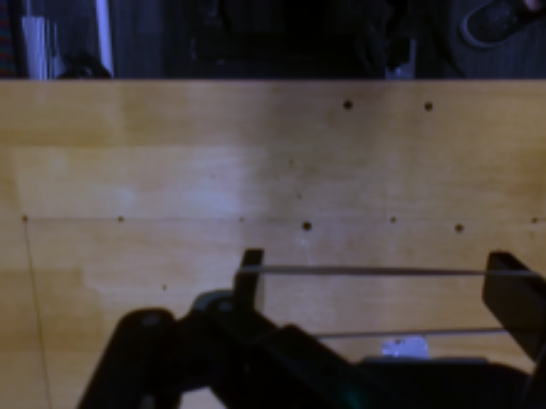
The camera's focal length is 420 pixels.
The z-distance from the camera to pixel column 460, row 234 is 0.431 m.
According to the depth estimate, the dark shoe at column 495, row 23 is 1.170 m from the camera.
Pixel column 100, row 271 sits 0.473 m from the camera.
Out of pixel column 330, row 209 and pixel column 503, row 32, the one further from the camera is pixel column 503, row 32.
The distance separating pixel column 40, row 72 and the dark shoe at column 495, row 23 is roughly 1.372 m.
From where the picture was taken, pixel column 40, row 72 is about 1.338 m away.
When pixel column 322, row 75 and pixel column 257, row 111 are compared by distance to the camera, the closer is pixel column 257, row 111.
